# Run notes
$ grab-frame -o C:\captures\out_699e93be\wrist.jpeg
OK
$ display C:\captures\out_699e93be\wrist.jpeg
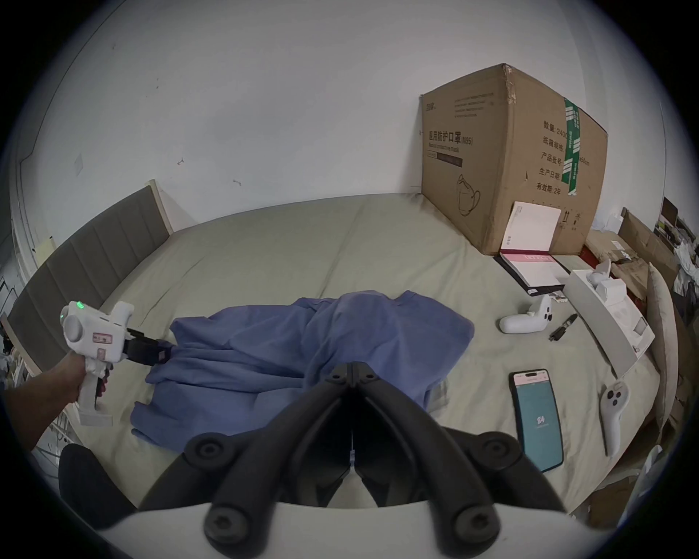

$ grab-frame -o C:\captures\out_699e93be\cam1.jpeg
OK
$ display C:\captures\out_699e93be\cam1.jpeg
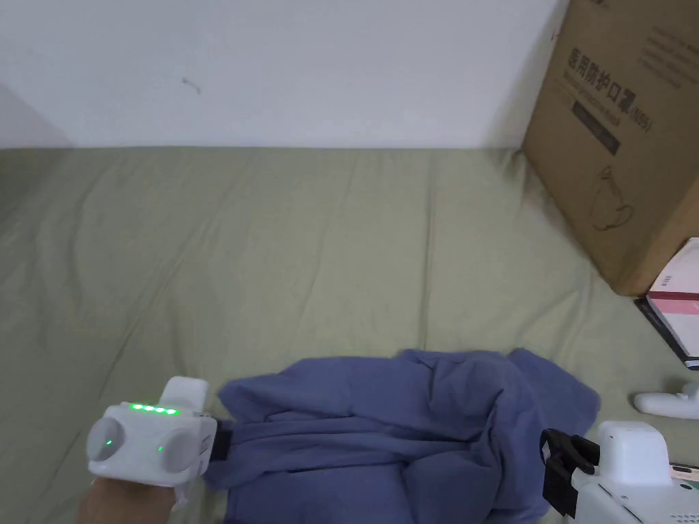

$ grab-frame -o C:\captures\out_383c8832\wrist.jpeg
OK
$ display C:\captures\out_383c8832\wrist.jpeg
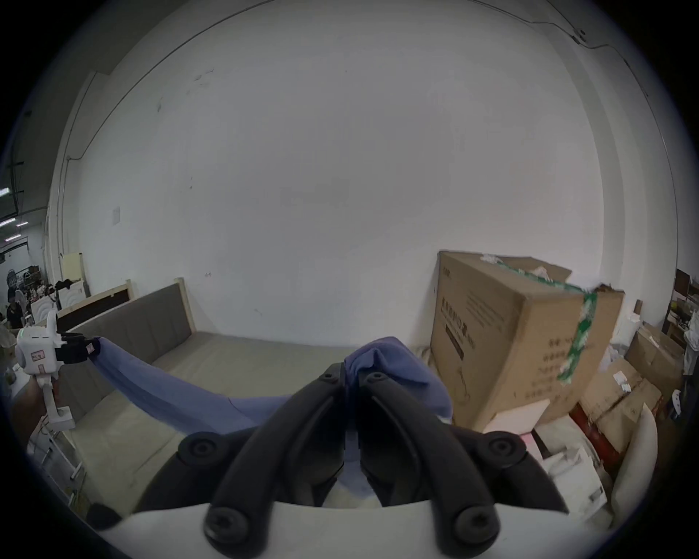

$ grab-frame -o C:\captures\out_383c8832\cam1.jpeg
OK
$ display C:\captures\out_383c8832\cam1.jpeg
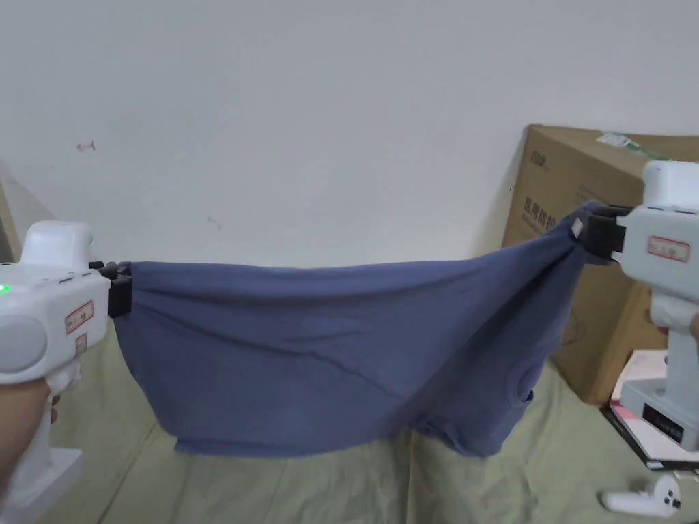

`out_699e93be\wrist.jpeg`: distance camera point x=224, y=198 0.930 meters
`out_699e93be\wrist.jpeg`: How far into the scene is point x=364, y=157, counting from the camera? 0.858 meters
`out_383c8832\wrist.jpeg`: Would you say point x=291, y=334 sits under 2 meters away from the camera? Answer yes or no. yes
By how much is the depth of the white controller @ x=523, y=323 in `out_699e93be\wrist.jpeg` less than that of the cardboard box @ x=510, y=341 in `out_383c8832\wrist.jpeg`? 0.068 meters
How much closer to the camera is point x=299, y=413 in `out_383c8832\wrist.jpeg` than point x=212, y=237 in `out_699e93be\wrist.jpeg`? 0.669 meters
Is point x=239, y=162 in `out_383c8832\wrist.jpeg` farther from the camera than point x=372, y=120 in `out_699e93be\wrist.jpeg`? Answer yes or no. yes
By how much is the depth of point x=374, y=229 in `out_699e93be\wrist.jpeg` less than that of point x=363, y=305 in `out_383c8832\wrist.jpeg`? 0.377 meters
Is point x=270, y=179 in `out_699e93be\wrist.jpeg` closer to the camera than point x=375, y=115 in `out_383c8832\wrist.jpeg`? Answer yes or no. no
